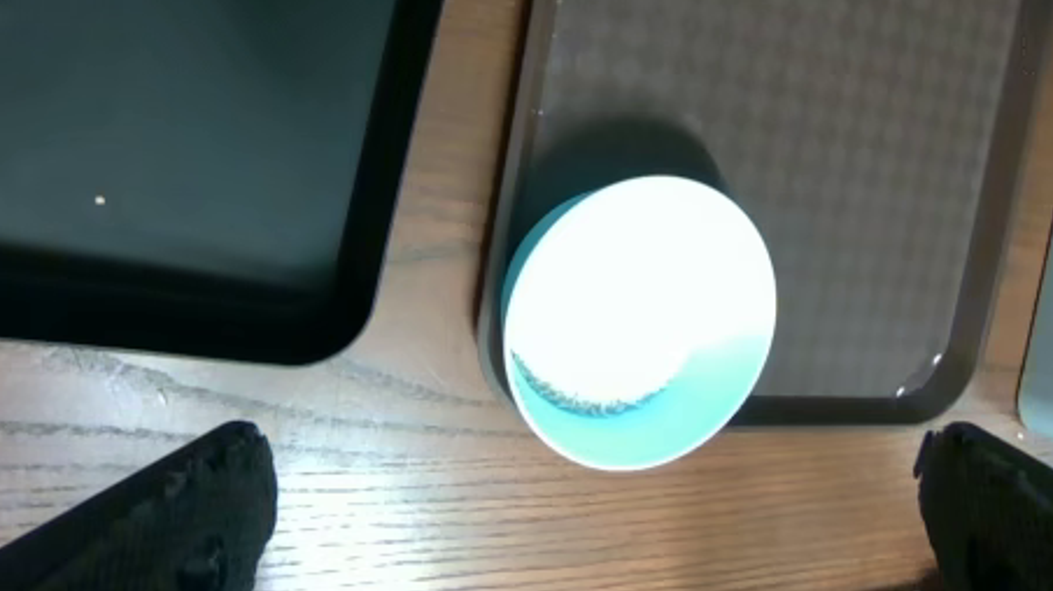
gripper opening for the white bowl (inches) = 4.5
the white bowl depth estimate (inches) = 13.1
